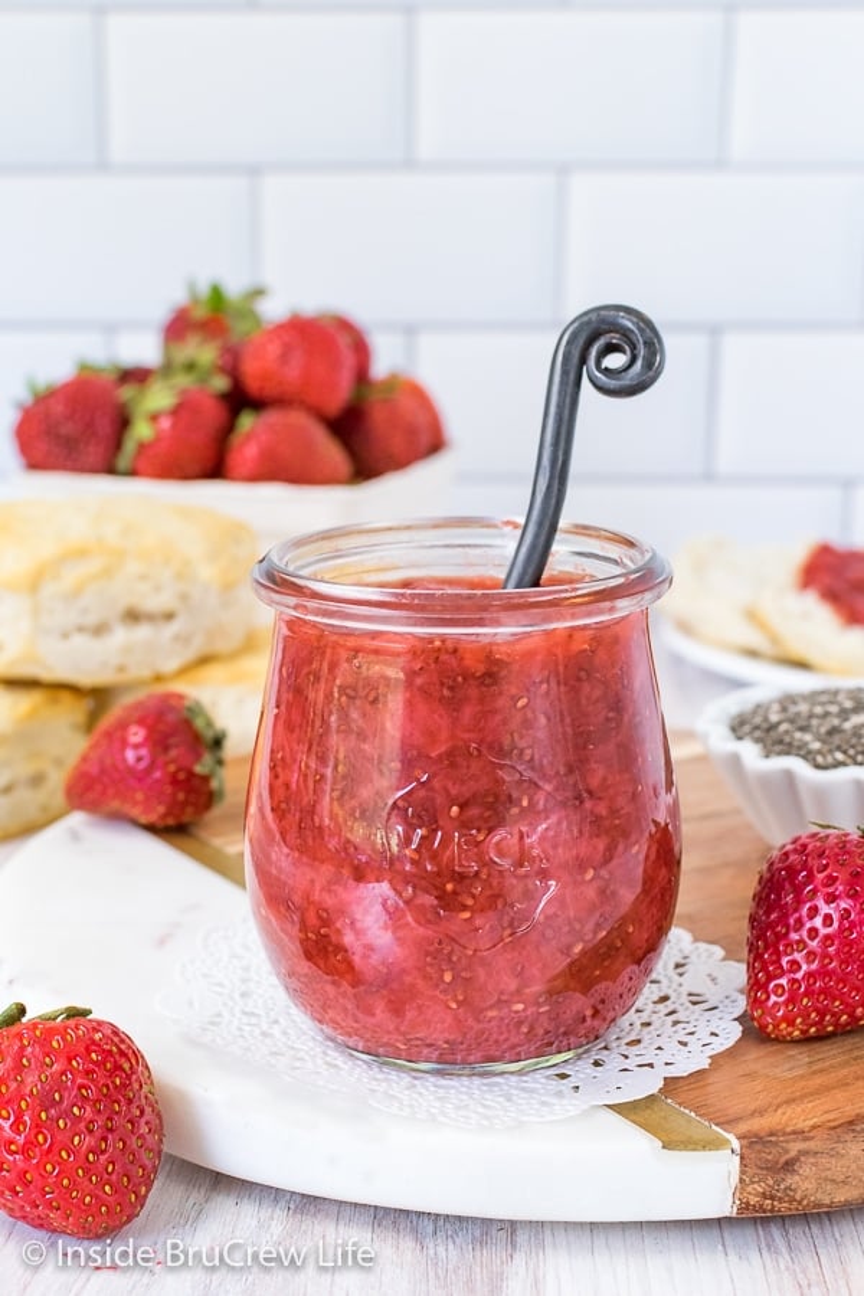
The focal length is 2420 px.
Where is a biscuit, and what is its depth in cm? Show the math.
Pixel: (218, 690)
Edge pixels: (100, 700), (262, 686)
Span in the image = √((262 − 100)² + (700 − 686)²) = 163 px
Real span ≈ 3.6 cm
Depth = focal length × real span ÷ span in the image = 2420 × 3.6 ÷ 163 = 53.4 cm
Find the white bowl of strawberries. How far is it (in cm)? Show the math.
Pixel: (242, 424)
Edge pixels: (18, 419), (445, 437)
Span in the image = √((445 − 18)² + (437 − 419)²) = 427 px
Real span ≈ 10.8 cm
Depth = focal length × real span ÷ span in the image = 2420 × 10.8 ÷ 427 = 61.2 cm
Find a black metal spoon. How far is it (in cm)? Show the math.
Pixel: (562, 412)
Edge pixels: (507, 588), (625, 308)
Span in the image = √((625 − 507)² + (588 − 308)²) = 304 px
Real span ≈ 4.7 cm
Depth = focal length × real span ÷ span in the image = 2420 × 4.7 ÷ 304 = 37.4 cm
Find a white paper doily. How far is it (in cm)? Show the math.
Pixel: (556, 1092)
Edge pixels: (176, 1027), (729, 1044)
Span in the image = √((729 − 176)² + (1044 − 1027)²) = 553 px
Real span ≈ 9.2 cm
Depth = focal length × real span ÷ span in the image = 2420 × 9.2 ÷ 553 = 40.3 cm
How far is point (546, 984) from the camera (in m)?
0.379
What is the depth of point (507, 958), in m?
0.376
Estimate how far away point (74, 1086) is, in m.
0.359
